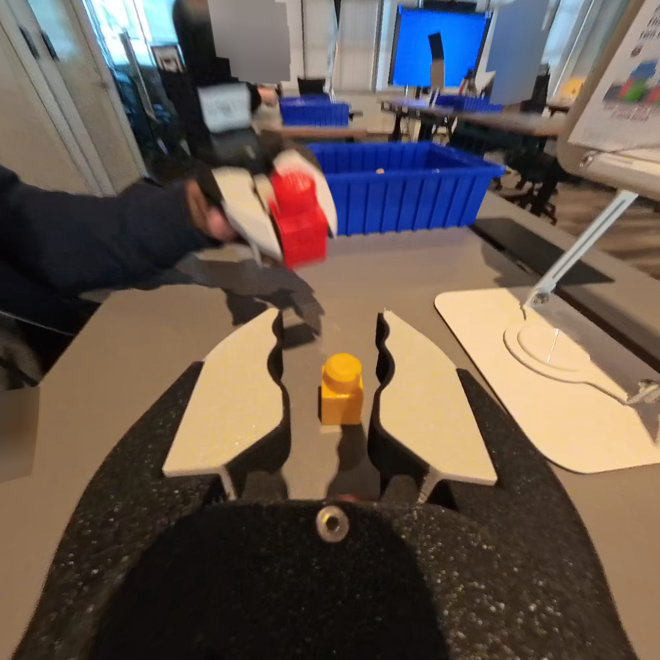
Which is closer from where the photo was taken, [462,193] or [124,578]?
[124,578]

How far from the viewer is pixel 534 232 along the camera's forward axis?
52.4cm

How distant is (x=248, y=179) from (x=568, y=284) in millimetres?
439

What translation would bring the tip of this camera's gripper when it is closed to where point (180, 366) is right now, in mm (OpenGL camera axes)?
(-145, -44, -124)

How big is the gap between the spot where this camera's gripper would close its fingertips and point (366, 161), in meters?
0.643

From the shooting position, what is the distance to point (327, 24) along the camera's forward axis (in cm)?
497.3

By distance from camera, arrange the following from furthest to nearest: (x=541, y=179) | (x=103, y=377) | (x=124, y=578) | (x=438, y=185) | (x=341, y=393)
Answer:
1. (x=541, y=179)
2. (x=438, y=185)
3. (x=103, y=377)
4. (x=341, y=393)
5. (x=124, y=578)

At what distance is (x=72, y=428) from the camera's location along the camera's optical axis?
22.0cm

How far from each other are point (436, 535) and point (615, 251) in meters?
3.167

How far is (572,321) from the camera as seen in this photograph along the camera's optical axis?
322 millimetres

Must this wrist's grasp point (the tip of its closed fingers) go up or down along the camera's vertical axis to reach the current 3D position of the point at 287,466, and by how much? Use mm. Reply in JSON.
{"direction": "down", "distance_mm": 107}

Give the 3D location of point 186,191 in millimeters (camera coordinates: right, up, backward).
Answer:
(-159, 153, -307)

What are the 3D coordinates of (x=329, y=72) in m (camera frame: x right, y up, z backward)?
(-0.006, 1.726, -1.858)

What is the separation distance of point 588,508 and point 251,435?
0.241 m

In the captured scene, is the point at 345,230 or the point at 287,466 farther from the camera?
the point at 345,230

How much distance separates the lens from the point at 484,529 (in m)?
0.050

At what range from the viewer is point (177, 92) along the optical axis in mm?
1896

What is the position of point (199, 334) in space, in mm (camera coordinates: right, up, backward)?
(-143, -5, -304)

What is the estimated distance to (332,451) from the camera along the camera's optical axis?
0.209m

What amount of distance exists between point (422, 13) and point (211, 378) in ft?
22.112

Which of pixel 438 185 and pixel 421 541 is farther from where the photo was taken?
pixel 438 185

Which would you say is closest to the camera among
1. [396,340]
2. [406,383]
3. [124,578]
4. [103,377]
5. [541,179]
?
[124,578]

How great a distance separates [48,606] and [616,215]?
0.426m

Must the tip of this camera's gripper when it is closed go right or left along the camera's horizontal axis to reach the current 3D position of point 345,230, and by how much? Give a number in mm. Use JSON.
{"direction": "right", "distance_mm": 28}

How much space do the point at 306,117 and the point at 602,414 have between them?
6.491 feet

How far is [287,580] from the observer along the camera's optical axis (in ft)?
0.142

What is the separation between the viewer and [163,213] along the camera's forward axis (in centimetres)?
31.2
